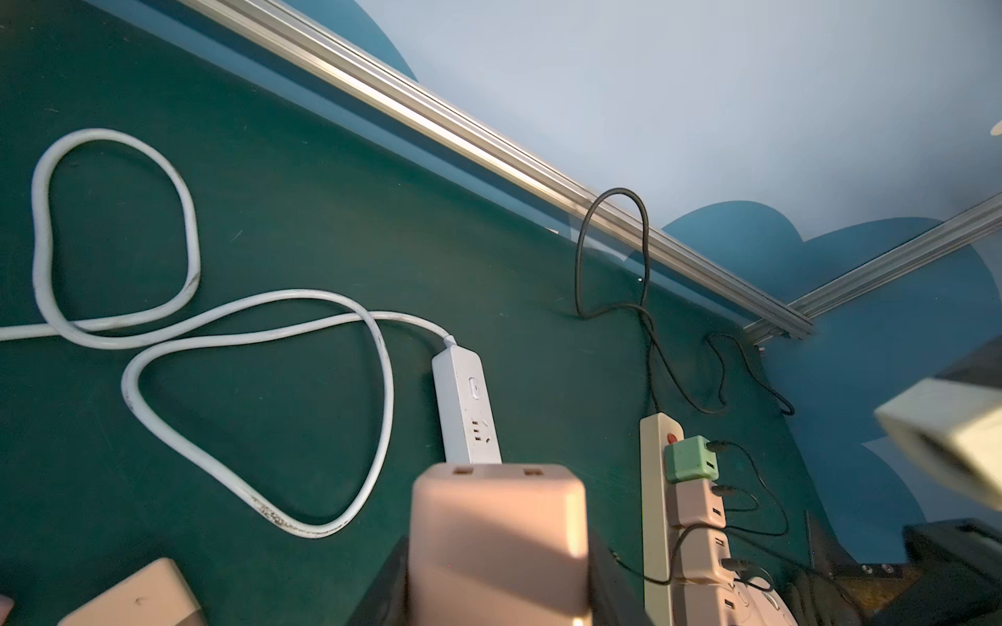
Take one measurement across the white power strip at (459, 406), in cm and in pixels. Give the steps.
Real span ≈ 4.4 cm
Edges: (439, 409), (489, 402)
Span in pixels = sqrt((489 - 439)^2 + (409 - 402)^2) = 50 px
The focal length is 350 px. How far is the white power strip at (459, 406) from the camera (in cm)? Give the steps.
Depth = focal length * real span / span in pixels = 350 * 4.4 / 50 = 30.8 cm
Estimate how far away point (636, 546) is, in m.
0.36
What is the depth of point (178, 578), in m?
0.18
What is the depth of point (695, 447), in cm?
36.2
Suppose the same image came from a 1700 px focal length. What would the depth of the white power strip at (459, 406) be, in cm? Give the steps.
Depth = focal length * real span / span in pixels = 1700 * 4.4 / 50 = 149.6 cm
